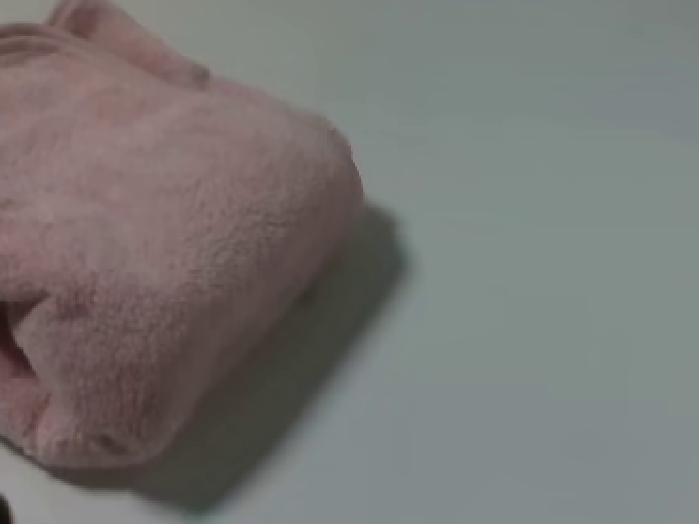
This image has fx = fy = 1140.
How much is the distance from pixel (487, 444) to pixel (372, 337)? Use centimetres. A rough figure will do. Use a full sentence.
The vector from pixel (487, 444) to pixel (372, 337) has a length of 7 centimetres.
Report the depth value at the pink towel near (91, 288). Use centimetres. A rough figure will do. Use a full sentence.
In camera coordinates, the pink towel near (91, 288) has a depth of 38 centimetres.
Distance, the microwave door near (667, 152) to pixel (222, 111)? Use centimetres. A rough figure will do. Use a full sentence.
I can't spot any microwave door.
